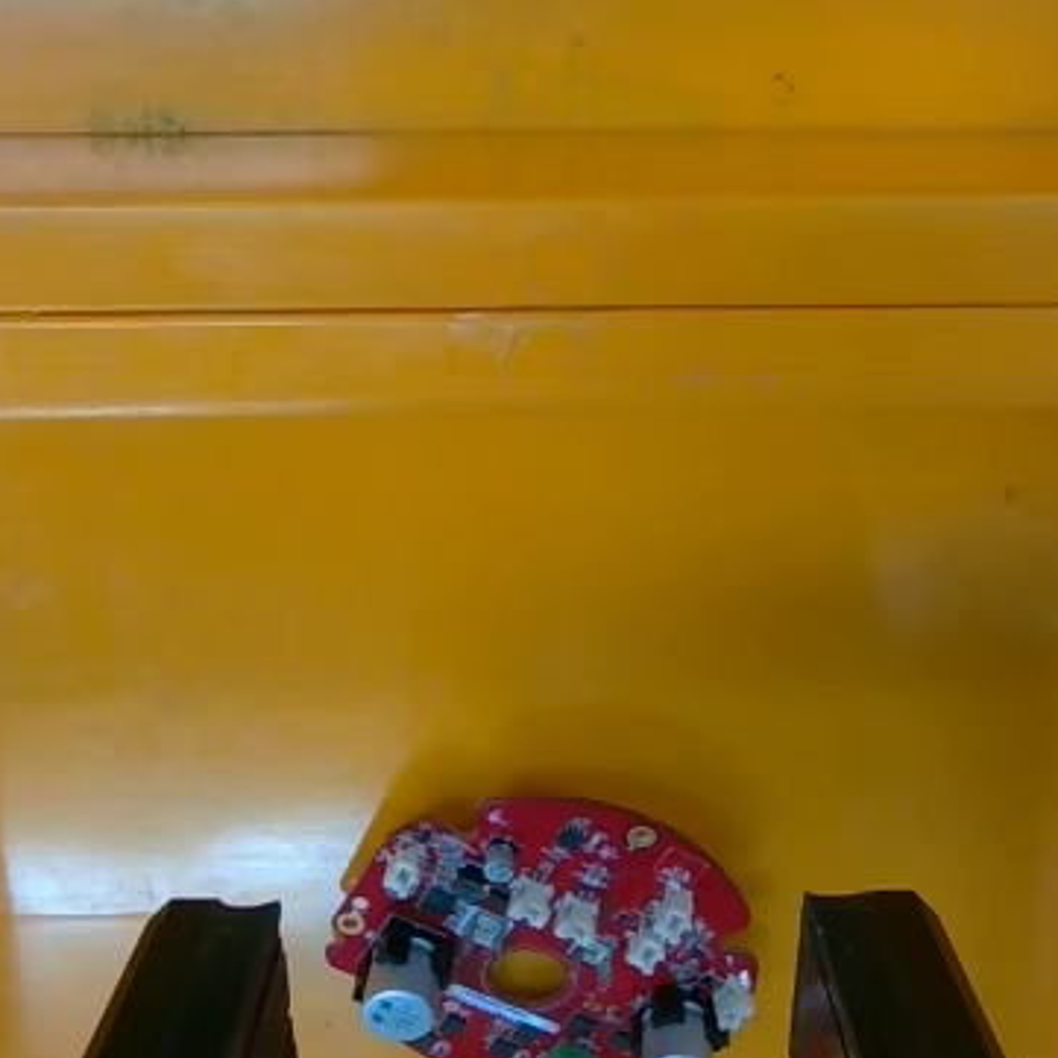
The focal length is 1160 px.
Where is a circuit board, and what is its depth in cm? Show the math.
Position in the image: (549, 948)
Edges: (384, 844), (715, 1055)
Apparent size = sqrt((715 - 384)**2 + (1055 - 844)**2) = 393 px
Real size ~ 8.7 cm
Depth = focal length * real size / apparent size = 1160 * 8.7 / 393 = 25.7 cm
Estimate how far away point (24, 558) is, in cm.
23.3
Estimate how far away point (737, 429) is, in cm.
23.2
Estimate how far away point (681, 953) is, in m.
0.253
